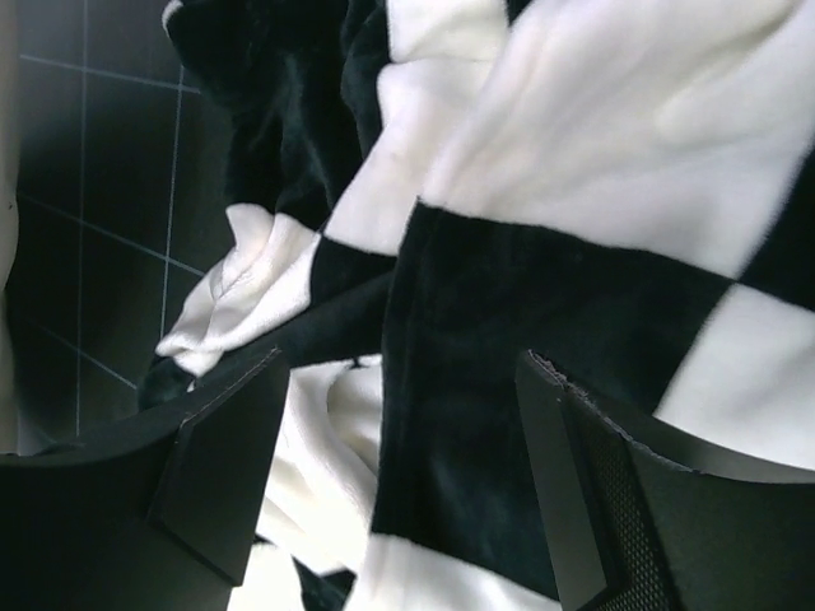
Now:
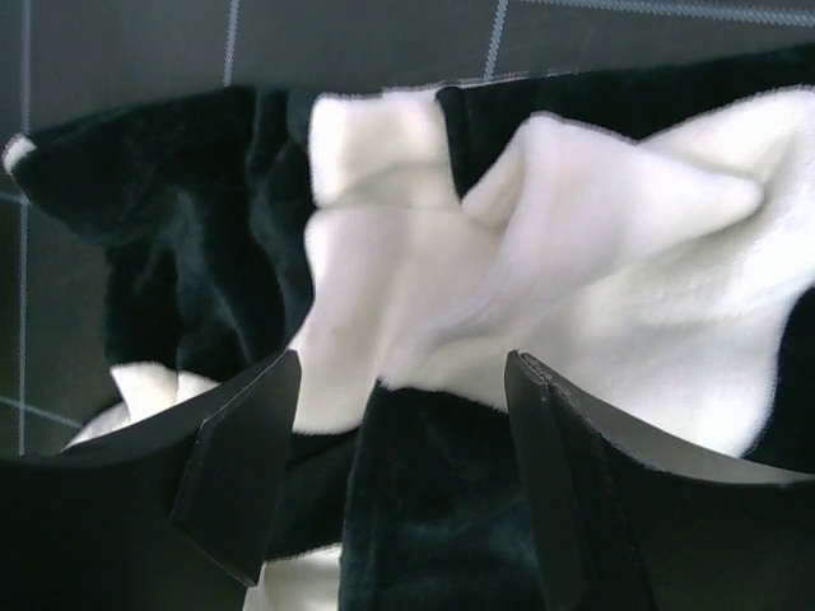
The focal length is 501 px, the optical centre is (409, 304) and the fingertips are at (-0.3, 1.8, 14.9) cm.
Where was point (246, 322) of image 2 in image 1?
[331, 173]
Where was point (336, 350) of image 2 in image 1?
[393, 174]
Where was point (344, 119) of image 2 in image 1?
out of view
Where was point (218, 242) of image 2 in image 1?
[313, 96]
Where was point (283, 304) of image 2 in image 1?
[360, 150]
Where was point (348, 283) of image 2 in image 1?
[410, 120]
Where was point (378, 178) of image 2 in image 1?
[445, 34]
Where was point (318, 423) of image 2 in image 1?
[374, 243]
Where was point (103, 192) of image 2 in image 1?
[229, 50]
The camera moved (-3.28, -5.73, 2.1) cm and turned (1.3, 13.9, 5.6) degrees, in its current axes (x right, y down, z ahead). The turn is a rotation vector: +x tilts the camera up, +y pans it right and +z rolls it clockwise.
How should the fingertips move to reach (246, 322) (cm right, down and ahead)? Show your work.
Same point in image 1: (331, 173)
Lens distortion: small
With the camera's turn undone = (331, 173) rotated by (-1.3, -13.9, -5.6) degrees = (187, 191)
Parallax in y = 191 − 322 = -131 px
Pixels from centre = 191 − 304 = -113 px
Depth = (focal length × move down − pixels from centre × move ahead) / parallax = (501 × (-5.73) − (-113) × 2.1) / (-131) = (-2870.73 − (-237.3)) / (-131) = -2633.43 / (-131) = 20.1 cm
Right of the camera = (x − centre x) × depth / focal length = (246 − 409) × 20.1 / 501 = -6.5 cm
Down from the camera = (y − centre y) × depth / focal length = (322 − 304) × 20.1 / 501 = 0.7 cm
Offset = (right, down, depth) − fingertips = (-6.5, 0.7, 20.1) − (-0.3, 1.8, 14.9) = (-6.2, -1.1, 5.2) cm
Would closing now pinch that exact spot? no
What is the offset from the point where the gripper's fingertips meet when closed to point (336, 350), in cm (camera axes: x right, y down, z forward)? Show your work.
Same point in image 1: (393, 174)
Lens distortion: small
With the camera's turn undone = (393, 174) rotated by (-1.3, -13.9, -5.6) degrees = (256, 189)
Parallax in y = 189 − 350 = -161 px
Pixels from centre = 189 − 304 = -115 px
Depth = (focal length × move down − pixels from centre × move ahead) / parallax = (501 × (-5.73) − (-115) × 2.1) / (-161) = (-2870.73 − (-241.5)) / (-161) = -2629.23 / (-161) = 16.3 cm
Right of the camera = (x − centre x) × depth / focal length = (336 − 409) × 16.3 / 501 = -2.4 cm
Down from the camera = (y − centre y) × depth / focal length = (350 − 304) × 16.3 / 501 = 1.5 cm
Offset = (right, down, depth) − fingertips = (-2.4, 1.5, 16.3) − (-0.3, 1.8, 14.9) = (-2.1, -0.3, 1.4) cm
Would closing now pinch that exact spot? maybe
